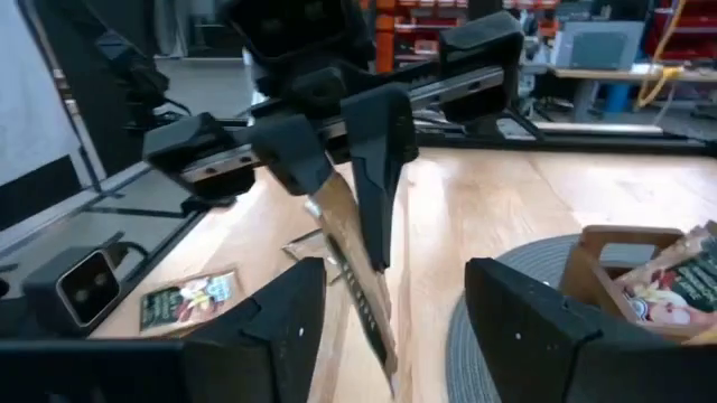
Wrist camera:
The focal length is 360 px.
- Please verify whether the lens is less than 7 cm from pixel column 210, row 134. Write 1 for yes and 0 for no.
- 0
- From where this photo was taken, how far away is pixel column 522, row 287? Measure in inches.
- roughly 3.2 in
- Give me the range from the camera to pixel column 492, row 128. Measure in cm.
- roughly 61.4 cm
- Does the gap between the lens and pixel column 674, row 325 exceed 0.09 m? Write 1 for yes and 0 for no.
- 1
